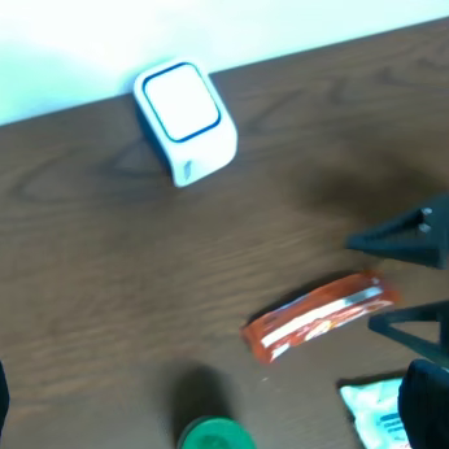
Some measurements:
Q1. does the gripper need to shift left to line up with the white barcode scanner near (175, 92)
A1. yes

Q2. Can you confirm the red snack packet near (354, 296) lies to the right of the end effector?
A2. yes

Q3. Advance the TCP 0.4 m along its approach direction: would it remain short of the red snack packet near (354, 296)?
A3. no

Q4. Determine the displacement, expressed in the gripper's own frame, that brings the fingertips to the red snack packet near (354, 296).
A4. right 173 mm, down 198 mm, forward 323 mm

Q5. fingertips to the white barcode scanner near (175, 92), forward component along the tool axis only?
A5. 435 mm

